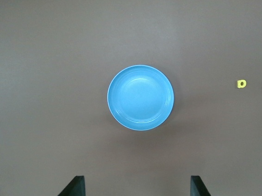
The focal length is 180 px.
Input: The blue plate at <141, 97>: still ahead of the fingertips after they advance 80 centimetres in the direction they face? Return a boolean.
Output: False
